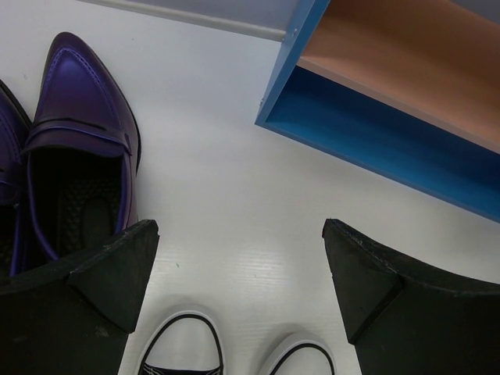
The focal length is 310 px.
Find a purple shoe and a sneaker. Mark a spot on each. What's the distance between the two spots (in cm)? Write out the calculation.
Purple shoe: pixel (82, 148), depth ≈ 27.3 cm
Sneaker: pixel (184, 345), depth ≈ 28.7 cm
Offset across the image ≈ 20.5 cm
Depth offset = 28.7 - 27.3 = 1.4 cm
Straight-line distance = √(offset across the image² + depth offset²) = √(20.5² + 1.4²) = 20.5 cm
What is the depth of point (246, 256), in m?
0.370
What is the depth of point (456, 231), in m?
0.463
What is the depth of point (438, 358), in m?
0.064
